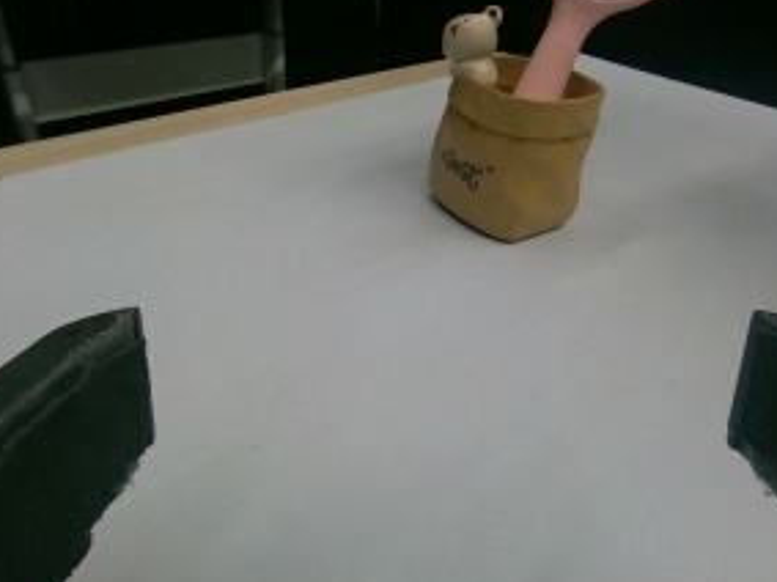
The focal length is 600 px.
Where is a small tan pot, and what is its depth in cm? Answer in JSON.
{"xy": [509, 146], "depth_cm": 28.7}
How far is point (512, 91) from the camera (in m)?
0.34
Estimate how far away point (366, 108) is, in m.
0.47
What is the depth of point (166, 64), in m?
1.70
